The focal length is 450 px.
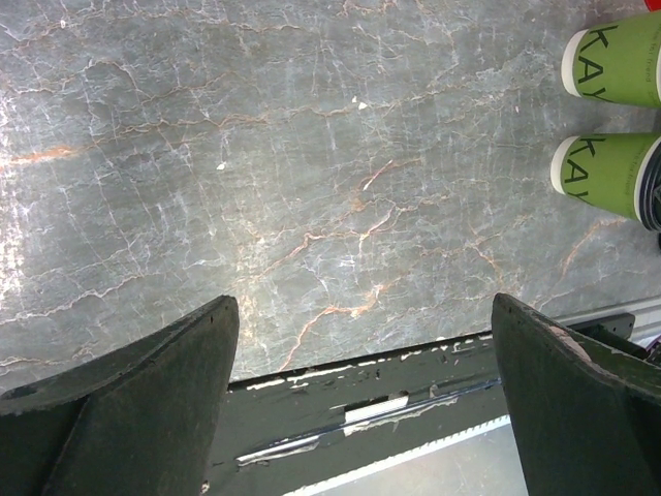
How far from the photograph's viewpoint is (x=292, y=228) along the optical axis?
0.330 metres

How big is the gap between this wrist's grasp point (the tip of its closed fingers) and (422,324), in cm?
28.3

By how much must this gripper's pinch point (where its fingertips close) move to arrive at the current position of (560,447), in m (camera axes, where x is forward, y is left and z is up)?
(-0.057, -0.039, -0.024)

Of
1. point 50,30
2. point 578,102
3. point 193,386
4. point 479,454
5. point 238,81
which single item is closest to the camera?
point 193,386

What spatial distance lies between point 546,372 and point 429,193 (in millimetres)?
289

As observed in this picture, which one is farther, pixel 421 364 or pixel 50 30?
pixel 421 364

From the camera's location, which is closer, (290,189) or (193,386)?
(193,386)

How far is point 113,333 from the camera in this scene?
0.296 metres

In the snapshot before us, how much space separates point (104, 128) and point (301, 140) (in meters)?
0.119

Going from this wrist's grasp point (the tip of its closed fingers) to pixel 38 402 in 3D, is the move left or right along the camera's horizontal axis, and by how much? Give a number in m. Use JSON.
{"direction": "left", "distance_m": 0.055}

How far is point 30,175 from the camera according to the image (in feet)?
0.832

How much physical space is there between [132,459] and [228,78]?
24.5cm

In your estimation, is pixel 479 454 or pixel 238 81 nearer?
pixel 238 81

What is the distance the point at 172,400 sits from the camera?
0.103 meters

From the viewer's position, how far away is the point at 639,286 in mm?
587

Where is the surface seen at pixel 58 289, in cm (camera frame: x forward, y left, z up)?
(27.5, 15.9, -2.5)

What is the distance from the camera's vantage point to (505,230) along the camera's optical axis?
0.431m

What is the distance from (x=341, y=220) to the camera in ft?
1.133

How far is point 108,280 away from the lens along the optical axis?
0.937 ft

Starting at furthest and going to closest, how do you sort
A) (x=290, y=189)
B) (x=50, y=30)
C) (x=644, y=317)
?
(x=644, y=317)
(x=290, y=189)
(x=50, y=30)

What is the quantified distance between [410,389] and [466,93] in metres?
0.279

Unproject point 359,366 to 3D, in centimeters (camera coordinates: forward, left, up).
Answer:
(39.5, -2.7, -10.5)

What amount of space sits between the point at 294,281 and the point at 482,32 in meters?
0.252

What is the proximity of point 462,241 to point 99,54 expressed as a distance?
1.015 ft

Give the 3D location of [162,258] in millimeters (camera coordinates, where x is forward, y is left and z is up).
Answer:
(296, 107, -7)

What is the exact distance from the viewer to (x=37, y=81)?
0.798 ft

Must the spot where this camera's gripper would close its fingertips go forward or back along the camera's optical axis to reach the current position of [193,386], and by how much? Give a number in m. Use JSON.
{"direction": "back", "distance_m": 0.035}
